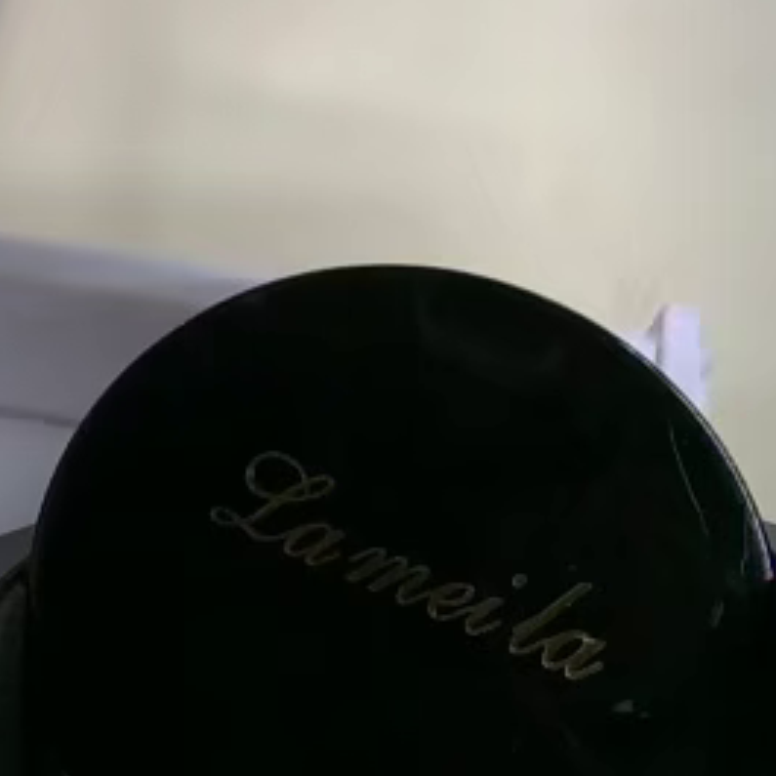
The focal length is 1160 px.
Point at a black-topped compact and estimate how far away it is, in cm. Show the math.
Location: (405, 569)
Edge pixels: (37, 614), (769, 633)
Size in the image = √((769 − 37)² + (633 − 614)²) = 732 px
Real size ≈ 5.0 cm
Depth = focal length × real size ÷ size in the image = 1160 × 5.0 ÷ 732 = 7.9 cm
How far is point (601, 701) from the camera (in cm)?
7.6
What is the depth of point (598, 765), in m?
0.075
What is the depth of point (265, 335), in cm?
8.4
